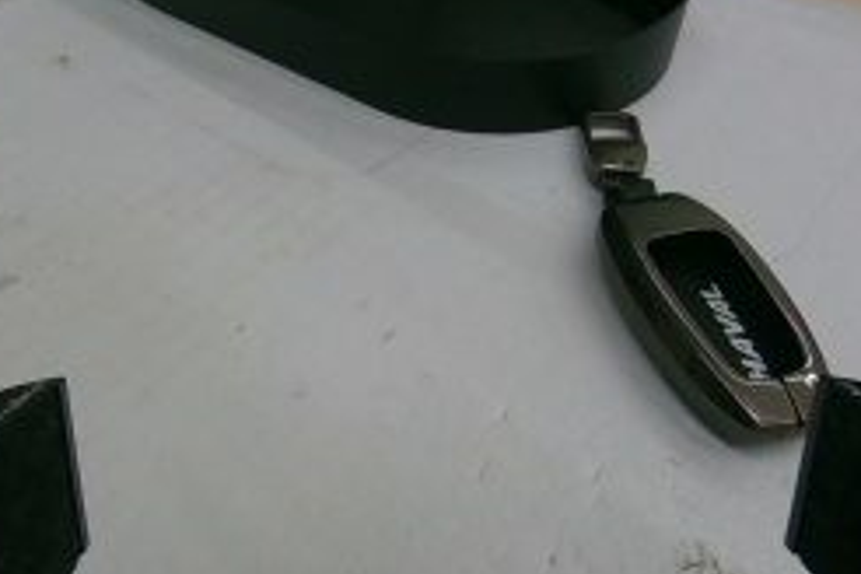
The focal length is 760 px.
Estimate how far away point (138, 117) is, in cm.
30.3
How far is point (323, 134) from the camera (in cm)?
28.9
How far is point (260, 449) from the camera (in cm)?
19.9
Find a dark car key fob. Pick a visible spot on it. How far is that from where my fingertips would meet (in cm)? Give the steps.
Where the fingertips would meet: at (413, 421), depth: about 11.2 cm
Dark car key fob: at (715, 320), depth: about 20.6 cm
Ahead = object depth - fingertip depth = 20.6 - 11.2 = 9.4 cm
Right of the fingertips: about 9.0 cm
Down from the fingertips: about -2.2 cm
Distance = sqrt(ahead^2 + right^2 + down^2) = sqrt(9.4^2 + 9.0^2 + (-2.2)^2) = 13.2 cm
